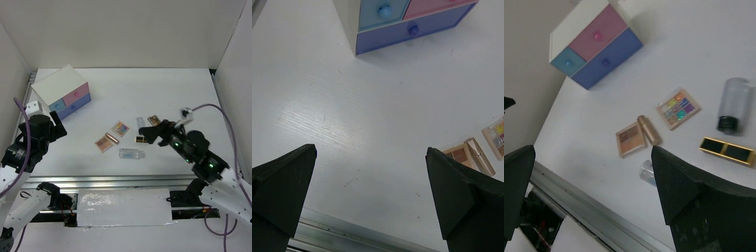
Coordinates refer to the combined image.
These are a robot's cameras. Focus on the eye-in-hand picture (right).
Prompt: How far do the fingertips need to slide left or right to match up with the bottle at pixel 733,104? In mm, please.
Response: 222 to the right

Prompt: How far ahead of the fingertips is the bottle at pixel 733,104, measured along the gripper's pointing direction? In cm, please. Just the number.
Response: 15.8

